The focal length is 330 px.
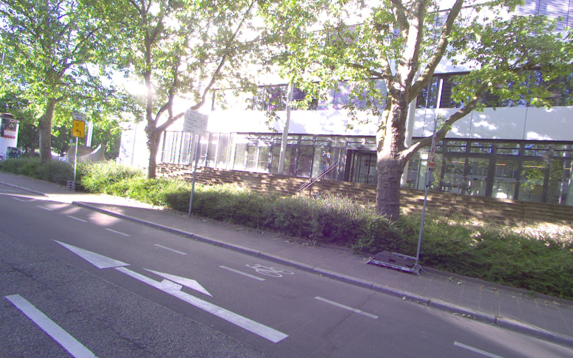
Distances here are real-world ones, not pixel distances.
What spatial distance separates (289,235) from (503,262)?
16.8 feet

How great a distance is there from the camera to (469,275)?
703 centimetres

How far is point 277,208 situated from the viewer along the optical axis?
972 centimetres

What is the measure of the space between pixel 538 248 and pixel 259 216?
706 cm

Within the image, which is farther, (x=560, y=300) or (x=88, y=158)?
(x=88, y=158)

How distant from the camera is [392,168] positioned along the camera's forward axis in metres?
8.57

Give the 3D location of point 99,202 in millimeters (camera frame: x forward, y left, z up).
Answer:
(12440, 7132, -864)

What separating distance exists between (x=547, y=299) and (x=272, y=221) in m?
6.54

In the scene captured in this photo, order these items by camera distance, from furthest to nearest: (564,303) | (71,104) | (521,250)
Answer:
(71,104), (521,250), (564,303)

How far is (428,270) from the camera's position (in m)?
7.33

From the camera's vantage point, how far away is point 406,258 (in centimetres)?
719

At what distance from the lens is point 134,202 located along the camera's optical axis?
43.5ft

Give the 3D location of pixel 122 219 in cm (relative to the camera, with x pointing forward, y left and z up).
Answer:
(1015, 510, -122)

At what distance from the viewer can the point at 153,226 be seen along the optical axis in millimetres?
9478

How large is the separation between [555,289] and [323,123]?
60.3 feet

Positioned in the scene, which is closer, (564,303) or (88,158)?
(564,303)

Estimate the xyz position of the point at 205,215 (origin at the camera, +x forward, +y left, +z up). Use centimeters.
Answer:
(1136, 283, -122)

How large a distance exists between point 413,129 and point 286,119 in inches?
299

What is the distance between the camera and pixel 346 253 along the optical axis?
8240 mm

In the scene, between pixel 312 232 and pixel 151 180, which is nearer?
pixel 312 232

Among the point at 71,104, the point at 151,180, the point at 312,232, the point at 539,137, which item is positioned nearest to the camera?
the point at 312,232

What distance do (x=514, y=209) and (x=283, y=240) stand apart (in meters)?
10.3

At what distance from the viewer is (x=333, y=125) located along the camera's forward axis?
23036 millimetres
